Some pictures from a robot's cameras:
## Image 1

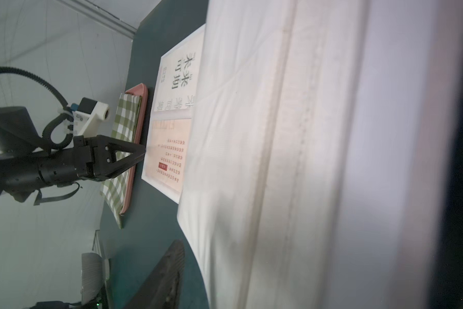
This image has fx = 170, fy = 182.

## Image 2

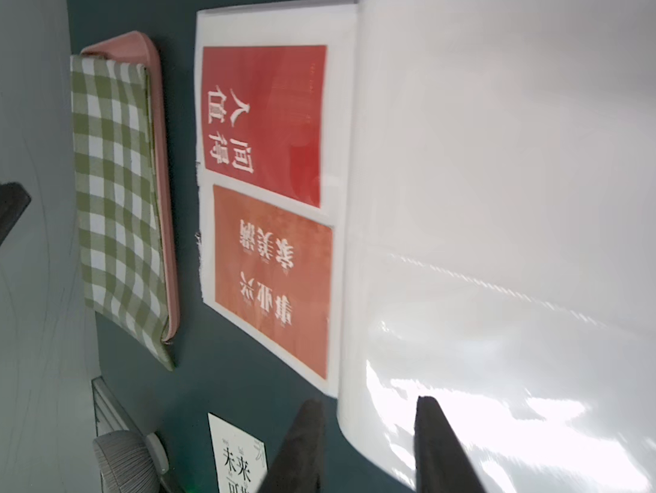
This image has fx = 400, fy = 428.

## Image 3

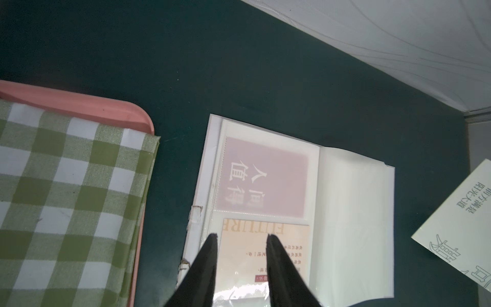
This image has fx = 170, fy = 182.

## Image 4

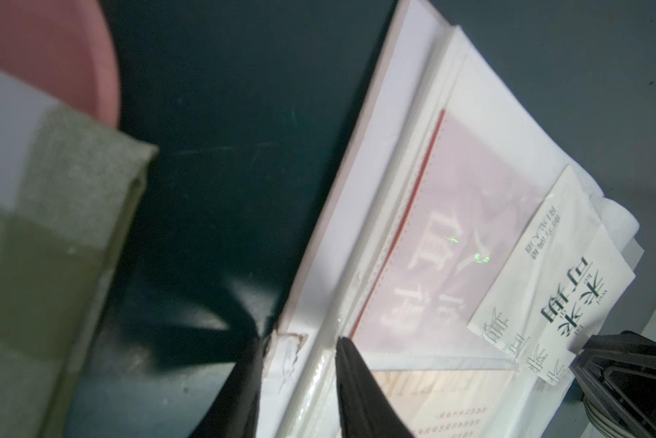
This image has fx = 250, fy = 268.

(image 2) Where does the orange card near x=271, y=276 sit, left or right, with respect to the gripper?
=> left
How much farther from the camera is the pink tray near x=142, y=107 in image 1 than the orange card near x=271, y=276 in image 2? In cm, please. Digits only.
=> 9.5
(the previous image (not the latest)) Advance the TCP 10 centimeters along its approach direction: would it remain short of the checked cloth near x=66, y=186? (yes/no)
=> No
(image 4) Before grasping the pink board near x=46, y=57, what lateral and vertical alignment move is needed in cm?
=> left by 5.2 / up by 9.2
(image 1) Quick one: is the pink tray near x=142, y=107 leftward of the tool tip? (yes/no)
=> Yes
